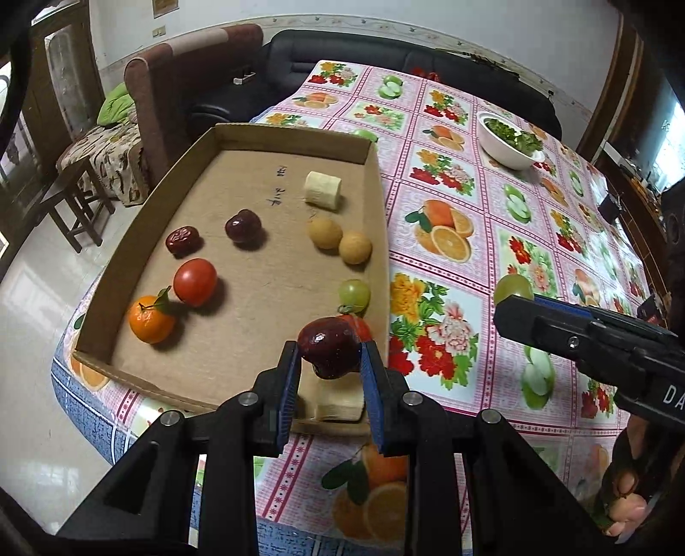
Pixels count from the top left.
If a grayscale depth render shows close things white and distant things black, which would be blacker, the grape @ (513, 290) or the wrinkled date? the wrinkled date
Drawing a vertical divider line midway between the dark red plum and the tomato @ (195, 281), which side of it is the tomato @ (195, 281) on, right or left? left
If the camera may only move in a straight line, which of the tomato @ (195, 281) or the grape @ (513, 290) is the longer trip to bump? the tomato
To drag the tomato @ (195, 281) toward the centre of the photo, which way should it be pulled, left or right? right
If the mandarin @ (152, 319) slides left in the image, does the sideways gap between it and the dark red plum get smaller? no
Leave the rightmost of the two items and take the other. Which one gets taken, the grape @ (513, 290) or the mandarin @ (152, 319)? the mandarin
